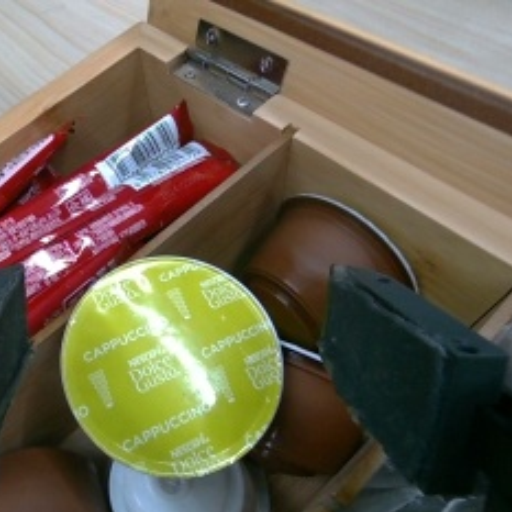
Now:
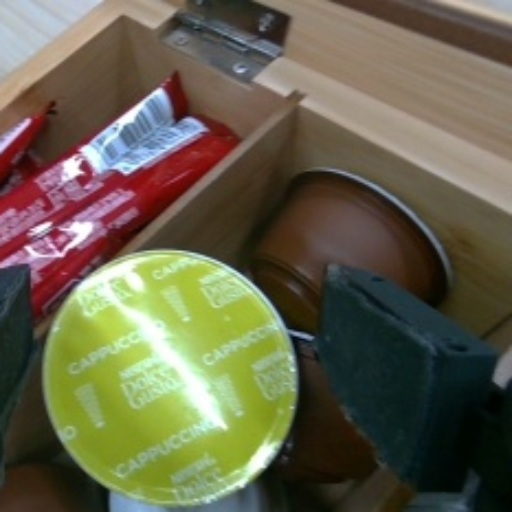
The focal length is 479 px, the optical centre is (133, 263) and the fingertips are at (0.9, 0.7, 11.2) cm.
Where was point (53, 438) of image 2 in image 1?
[66, 420]
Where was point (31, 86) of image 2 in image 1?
[53, 106]
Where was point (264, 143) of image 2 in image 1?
[260, 169]
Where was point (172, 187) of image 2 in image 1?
[177, 203]
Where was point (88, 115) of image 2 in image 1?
[102, 134]
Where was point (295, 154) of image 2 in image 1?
[287, 181]
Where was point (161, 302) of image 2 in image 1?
[165, 302]
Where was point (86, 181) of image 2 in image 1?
[100, 194]
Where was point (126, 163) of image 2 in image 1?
[136, 180]
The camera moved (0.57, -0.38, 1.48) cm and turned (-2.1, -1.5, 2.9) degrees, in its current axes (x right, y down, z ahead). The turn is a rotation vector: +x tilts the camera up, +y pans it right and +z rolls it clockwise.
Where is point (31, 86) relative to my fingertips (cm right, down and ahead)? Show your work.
In image 1: (53, 106)
Lens distortion: small
Corrected for the turn = (53, 106) rotated by (2.1, 1.5, -2.9) degrees = (57, 91)
Disparity in x = 57 - 31 = 26 px
Pixels from centre = 57 - 133 = -76 px
Depth = (focal length * move right - pixels from centre * move ahead) / disparity = (479 * 0.57 - (-76) * 1.48) / 26 = (273.03 - (-112.48)) / 26 = 385.51 / 26 = 14.8 cm
Right of the camera = (x - centre x) * depth / focal length = (31 - 133) * 14.8 / 479 = -3.2 cm
Down from the camera = (y - centre y) * depth / focal length = (86 - 263) * 14.8 / 479 = -5.5 cm
From the fingertips = (right, down, depth) - fingertips = (-3.2, -5.5, 14.8) - (0.9, 0.7, 11.2) = (-4.1, -6.2, 3.6) cm
Would closing now pinch that exact spot? no
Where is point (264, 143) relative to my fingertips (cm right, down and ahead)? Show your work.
In image 1: (260, 169)
Lens distortion: small
Corrected for the turn = (260, 169) rotated by (2.1, 1.5, -2.9) degrees = (269, 143)
Disparity in x = 269 - 264 = 5 px, too small to triangulate
Depth ≈ 12.2 cm
Right of the camera = (x - centre x) * depth / focal length = (264 - 133) * 12.2 / 479 = 3.3 cm
Down from the camera = (y - centre y) * depth / focal length = (143 - 263) * 12.2 / 479 = -3.1 cm
From the fingertips = (right, down, depth) - fingertips = (3.3, -3.1, 12.2) - (0.9, 0.7, 11.2) = (2.4, -3.8, 1.0) cm
Would closing now pinch that exact spot? no
